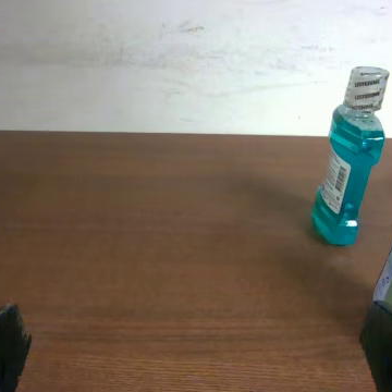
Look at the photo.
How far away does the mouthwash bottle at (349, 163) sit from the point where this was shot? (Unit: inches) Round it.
13in, roughly.
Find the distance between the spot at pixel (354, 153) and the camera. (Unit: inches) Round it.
It's about 13in away.
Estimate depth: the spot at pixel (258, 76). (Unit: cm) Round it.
Depth: 57cm.
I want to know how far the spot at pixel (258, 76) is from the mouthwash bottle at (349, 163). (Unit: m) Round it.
Roughly 0.30m.
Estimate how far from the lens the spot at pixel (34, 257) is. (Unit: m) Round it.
Close to 0.37m.
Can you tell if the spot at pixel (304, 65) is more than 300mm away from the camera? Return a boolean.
true
